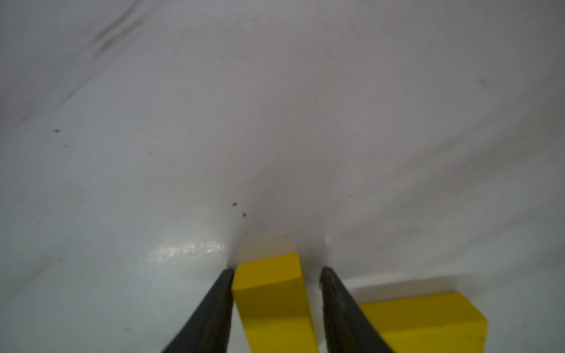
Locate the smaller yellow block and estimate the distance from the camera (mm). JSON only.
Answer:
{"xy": [270, 284], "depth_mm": 79}

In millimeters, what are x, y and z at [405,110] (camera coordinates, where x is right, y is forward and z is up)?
(52, 79, 22)

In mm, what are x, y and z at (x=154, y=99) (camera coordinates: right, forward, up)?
(-47, 76, 25)

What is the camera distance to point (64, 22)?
7.0 cm

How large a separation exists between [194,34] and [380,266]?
12.5 centimetres

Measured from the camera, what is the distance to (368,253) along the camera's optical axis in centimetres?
9.7

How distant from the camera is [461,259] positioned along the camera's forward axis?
98 millimetres

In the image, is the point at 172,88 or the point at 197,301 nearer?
the point at 172,88

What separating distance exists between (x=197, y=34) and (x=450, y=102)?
0.100m

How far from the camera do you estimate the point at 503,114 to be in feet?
0.261

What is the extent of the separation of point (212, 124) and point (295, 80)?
0.121 ft

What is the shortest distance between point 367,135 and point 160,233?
100 millimetres

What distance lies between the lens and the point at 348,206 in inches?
3.55

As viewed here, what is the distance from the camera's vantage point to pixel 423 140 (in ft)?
0.269

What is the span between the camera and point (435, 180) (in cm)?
8.7

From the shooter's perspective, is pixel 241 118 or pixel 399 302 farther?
pixel 399 302

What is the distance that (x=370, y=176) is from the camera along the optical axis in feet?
0.284

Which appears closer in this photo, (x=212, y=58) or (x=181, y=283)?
(x=212, y=58)
